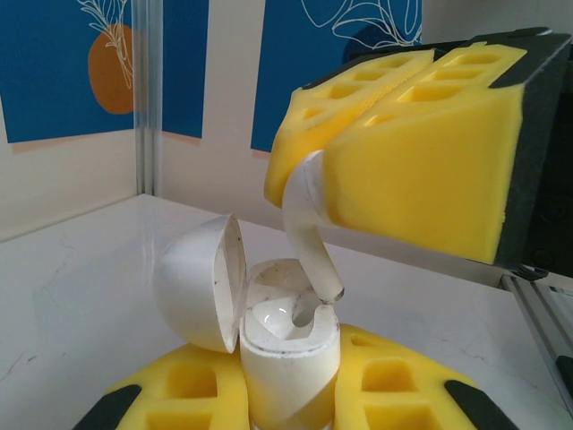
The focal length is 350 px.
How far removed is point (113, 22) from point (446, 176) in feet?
2.40

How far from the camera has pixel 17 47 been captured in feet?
1.59

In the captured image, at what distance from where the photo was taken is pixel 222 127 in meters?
0.70

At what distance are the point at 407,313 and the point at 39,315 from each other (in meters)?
0.43

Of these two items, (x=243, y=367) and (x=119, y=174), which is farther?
(x=119, y=174)

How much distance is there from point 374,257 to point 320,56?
1.169 feet

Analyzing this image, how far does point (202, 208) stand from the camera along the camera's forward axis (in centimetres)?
77.0

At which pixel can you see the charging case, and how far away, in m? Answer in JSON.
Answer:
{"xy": [286, 349], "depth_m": 0.062}

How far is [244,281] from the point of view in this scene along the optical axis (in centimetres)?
8.3

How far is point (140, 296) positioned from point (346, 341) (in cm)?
39.8

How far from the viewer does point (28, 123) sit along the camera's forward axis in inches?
20.48

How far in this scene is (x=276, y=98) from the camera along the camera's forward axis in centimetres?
64.9

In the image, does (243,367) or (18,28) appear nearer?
(243,367)

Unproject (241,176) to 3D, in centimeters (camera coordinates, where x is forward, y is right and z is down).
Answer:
(71.7, -9.3, -7.6)

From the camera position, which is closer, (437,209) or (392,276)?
(437,209)

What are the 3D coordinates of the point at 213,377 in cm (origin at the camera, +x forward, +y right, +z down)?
(6.7, -1.4, 3.1)

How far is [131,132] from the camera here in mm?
718

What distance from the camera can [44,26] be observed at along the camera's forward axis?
51.2cm

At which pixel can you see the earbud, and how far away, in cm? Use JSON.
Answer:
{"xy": [309, 233], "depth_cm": 6.9}
